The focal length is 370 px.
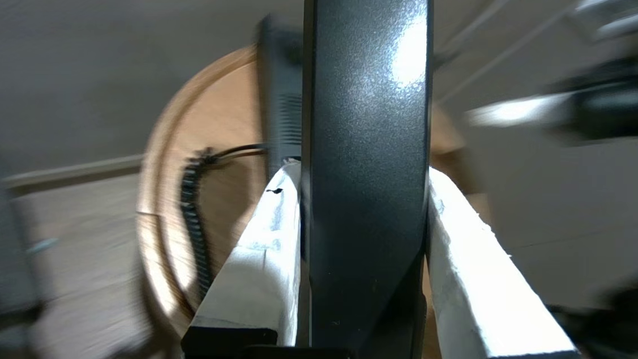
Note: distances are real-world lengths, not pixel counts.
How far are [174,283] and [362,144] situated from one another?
10.43 inches

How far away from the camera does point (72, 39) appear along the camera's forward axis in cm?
42.7

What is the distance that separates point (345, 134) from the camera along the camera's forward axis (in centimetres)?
10.6

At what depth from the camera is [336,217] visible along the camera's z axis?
0.356 ft

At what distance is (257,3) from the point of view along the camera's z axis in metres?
0.485

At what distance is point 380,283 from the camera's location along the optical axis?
11.0cm

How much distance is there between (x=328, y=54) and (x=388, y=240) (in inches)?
2.25

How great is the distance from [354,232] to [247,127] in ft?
0.993

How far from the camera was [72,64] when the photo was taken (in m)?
0.464

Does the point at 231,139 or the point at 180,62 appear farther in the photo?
the point at 180,62

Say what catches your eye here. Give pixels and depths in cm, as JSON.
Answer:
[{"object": "black phone handset", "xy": [367, 154], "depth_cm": 10.6}]

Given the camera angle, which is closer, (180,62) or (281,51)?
(281,51)

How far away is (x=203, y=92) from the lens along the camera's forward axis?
0.384 meters

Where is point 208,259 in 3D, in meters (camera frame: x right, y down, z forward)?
(-0.098, 0.071, 0.328)

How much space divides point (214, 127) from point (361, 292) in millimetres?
306

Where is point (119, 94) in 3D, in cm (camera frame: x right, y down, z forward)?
(-29.6, -12.7, 55.7)

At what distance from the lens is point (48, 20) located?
0.393 m
